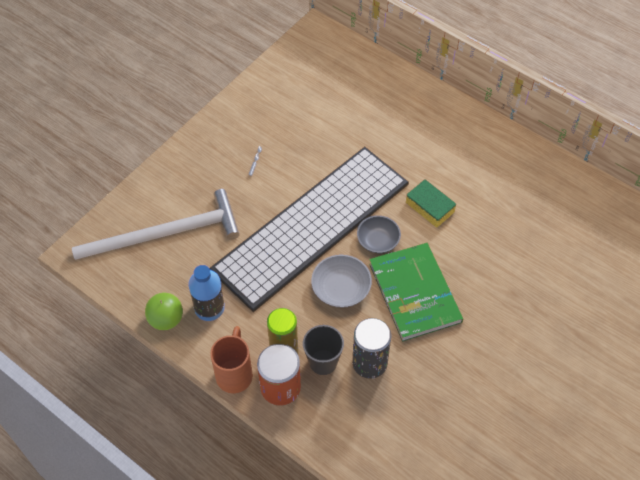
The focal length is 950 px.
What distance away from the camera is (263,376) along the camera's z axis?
64.62 inches

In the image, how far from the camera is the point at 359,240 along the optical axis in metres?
1.887

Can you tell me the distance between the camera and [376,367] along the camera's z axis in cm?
171.1

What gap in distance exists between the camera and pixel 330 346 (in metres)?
1.765

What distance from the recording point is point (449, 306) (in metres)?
1.813

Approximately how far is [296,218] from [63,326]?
104.7 cm

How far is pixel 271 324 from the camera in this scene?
1665 mm

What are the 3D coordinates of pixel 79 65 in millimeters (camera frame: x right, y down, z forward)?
(-807, -586, 3195)

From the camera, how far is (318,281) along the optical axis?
1.849 m

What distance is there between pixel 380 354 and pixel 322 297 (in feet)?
0.679

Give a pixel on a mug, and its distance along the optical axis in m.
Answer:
[231, 358], 1.765 m

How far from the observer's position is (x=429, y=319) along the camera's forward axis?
1.798 metres

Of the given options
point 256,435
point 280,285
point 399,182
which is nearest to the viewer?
point 280,285

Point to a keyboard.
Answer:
[308, 228]

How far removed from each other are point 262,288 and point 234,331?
15.2cm

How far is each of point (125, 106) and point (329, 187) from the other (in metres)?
1.346

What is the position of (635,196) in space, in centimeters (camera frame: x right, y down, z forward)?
(65.3, -9.0, 197.0)

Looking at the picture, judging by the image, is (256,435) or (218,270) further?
(256,435)

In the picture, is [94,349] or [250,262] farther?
[94,349]
